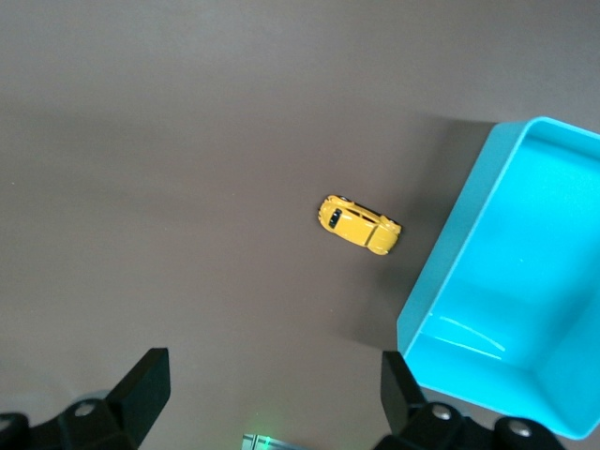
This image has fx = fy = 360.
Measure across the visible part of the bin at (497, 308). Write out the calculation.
Actual size ≈ 33.5 cm
Opposite edges: (498, 125), (498, 412)
Size in pixels = 412 - 125 = 287 px
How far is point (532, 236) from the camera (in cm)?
45.6
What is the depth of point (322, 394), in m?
0.580
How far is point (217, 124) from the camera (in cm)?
46.0
